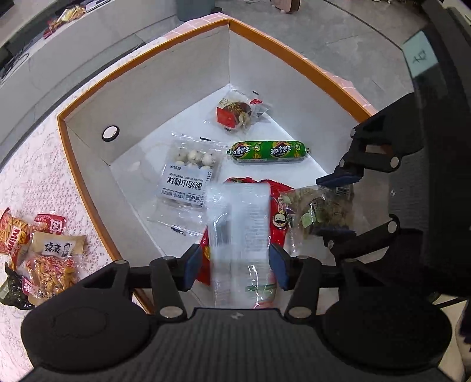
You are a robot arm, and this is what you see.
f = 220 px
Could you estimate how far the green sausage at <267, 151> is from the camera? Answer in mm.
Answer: Looks like 238 mm.
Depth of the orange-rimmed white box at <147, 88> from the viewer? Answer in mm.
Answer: 202 mm, roughly.
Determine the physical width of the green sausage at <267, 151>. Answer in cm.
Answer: I'd say 2.4 cm.
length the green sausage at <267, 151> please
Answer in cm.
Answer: 9.1 cm, roughly.
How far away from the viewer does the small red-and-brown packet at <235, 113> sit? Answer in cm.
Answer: Roughly 24.1 cm from the viewpoint.
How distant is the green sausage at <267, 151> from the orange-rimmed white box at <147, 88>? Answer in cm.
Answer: I'd say 15.1 cm.
